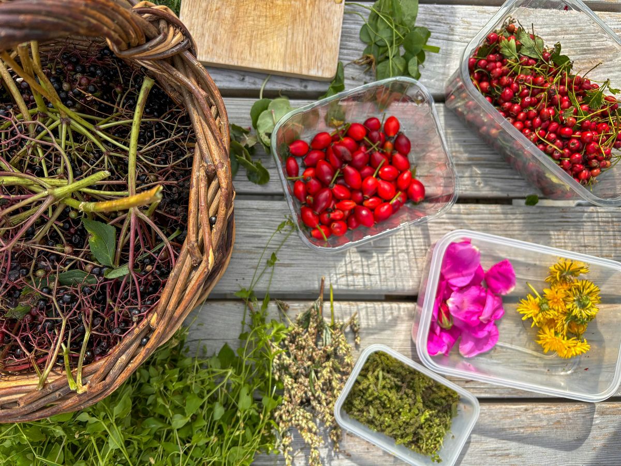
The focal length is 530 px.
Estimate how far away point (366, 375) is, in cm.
50.5
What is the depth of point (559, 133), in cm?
47.1
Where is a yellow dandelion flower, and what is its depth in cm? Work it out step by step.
Pixel: (561, 344)
Endpoints: (538, 336), (587, 350)
Size in the image = sqrt((587 - 538)^2 + (350 - 336)^2) = 51 px
Physical size: about 4.9 cm
Distance from the camera = focal length * physical size / size in the image = 530 * 4.9 / 51 = 50.9 cm
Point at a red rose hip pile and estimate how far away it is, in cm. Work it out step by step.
Pixel: (352, 177)
Endpoints: (296, 197), (409, 151)
Size in the image = sqrt((409 - 296)^2 + (197 - 151)^2) = 122 px
Physical size: about 11.4 cm
Distance from the camera = focal length * physical size / size in the image = 530 * 11.4 / 122 = 49.5 cm
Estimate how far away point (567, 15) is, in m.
0.505
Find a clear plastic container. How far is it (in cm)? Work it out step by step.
Pixel: (411, 125)
Endpoints: (271, 140), (452, 161)
Size in the image = sqrt((452 - 271)^2 + (161 - 140)^2) = 182 px
Physical size: about 17.2 cm
Distance from the camera = focal length * physical size / size in the image = 530 * 17.2 / 182 = 50.1 cm
